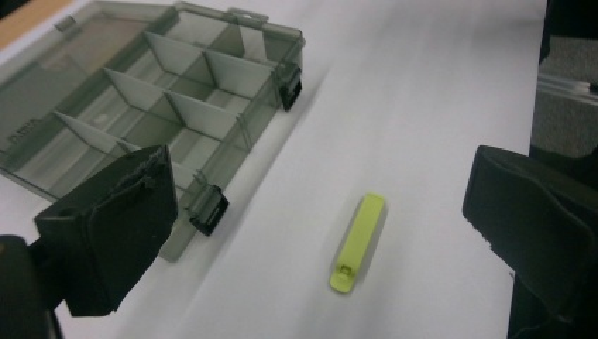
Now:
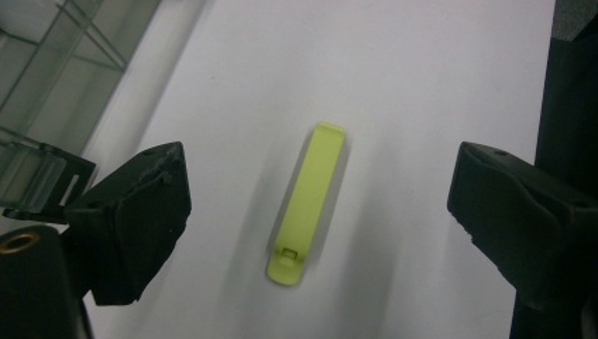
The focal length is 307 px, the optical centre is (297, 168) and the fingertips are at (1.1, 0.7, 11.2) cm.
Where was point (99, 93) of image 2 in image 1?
[235, 163]
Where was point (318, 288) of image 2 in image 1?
[363, 298]
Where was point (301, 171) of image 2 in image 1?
[355, 220]
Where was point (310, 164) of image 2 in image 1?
[362, 215]
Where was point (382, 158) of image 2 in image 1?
[410, 218]
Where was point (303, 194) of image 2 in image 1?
[357, 232]
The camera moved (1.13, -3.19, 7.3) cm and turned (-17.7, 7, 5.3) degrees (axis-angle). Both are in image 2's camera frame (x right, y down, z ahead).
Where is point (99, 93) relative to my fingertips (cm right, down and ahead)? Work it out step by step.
Match in image 1: (235, 163)
Lens distortion: small
Without the rotation = (235, 163) rotated by (17.7, -7, -5.3) degrees = (185, 71)
Disparity in x = 185 - 99 = 86 px
Pixels from centre = 185 - 297 = -112 px
Depth = (focal length * move right - pixels from centre * move ahead) / disparity = (307 * 1.13 - (-112) * 7.3) / 86 = (346.91 - (-817.6)) / 86 = 1164.51 / 86 = 13.5 cm
Right of the camera = (x - centre x) * depth / focal length = (99 - 297) * 13.5 / 307 = -8.7 cm
Down from the camera = (y - centre y) * depth / focal length = (93 - 168) * 13.5 / 307 = -3.3 cm
Offset = (right, down, depth) - fingertips = (-8.7, -3.3, 13.5) - (1.1, 0.7, 11.2) = (-9.8, -4.0, 2.3) cm
Would the fingertips close on that exact spot? no
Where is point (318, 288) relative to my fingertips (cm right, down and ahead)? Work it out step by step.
Match in image 1: (363, 298)
Lens distortion: small
Without the rotation = (363, 298) rotated by (17.7, -7, -5.3) degrees = (327, 191)
Disparity in y = 191 - 288 = -97 px
Pixels from centre = 191 - 168 = 23 px
Depth = (focal length * move down - pixels from centre * move ahead) / disparity = (307 * (-3.19) - 23 * 7.3) / (-97) = (-979.33 - 167.9) / (-97) = -1147.23 / (-97) = 11.8 cm
Right of the camera = (x - centre x) * depth / focal length = (318 - 297) * 11.8 / 307 = 0.8 cm
Down from the camera = (y - centre y) * depth / focal length = (288 - 168) * 11.8 / 307 = 4.6 cm
Offset = (right, down, depth) - fingertips = (0.8, 4.6, 11.8) - (1.1, 0.7, 11.2) = (-0.3, 3.9, 0.6) cm
Would the fingertips close on that exact spot? no
